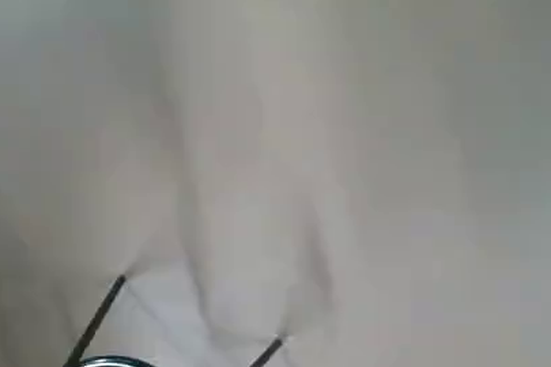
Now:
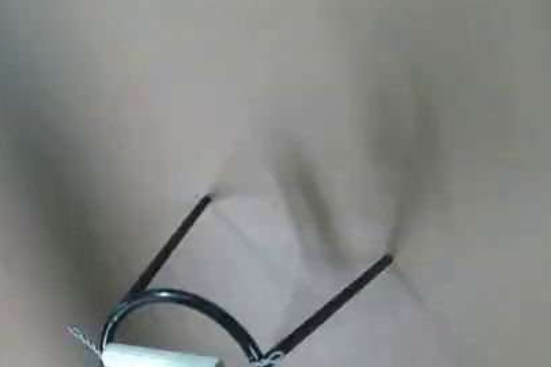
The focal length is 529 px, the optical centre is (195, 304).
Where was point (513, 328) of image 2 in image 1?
out of view
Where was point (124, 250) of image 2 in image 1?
[32, 321]
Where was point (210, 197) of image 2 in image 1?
[124, 278]
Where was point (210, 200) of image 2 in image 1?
[125, 280]
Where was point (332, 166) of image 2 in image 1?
[236, 263]
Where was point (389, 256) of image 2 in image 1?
[279, 340]
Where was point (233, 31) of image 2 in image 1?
[162, 145]
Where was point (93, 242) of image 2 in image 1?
[0, 311]
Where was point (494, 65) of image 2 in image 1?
[359, 204]
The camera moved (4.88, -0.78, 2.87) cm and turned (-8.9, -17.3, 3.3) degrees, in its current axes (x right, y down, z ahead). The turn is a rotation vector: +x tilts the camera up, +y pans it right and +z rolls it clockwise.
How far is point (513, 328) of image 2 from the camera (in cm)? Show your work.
Same point in image 1: out of view, so can't triangulate
Estimated depth ≈ 27.0 cm
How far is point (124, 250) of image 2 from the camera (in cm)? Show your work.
Same point in image 1: (32, 321)
Lens distortion: small
With the camera's turn undone = (32, 321) rotated by (8.9, 17.3, -3.3) degrees = (195, 244)
Disparity in x = 195 − 124 = 71 px
Pixels from centre = 195 − 195 = 0 px
Depth = (focal length × move right − pixels from centre × move ahead) ÷ disparity = (529 × 4.88 − 0 × 2.87) ÷ 71 = (2581.52 − 0) ÷ 71 = 2581.52 ÷ 71 = 36.4 cm
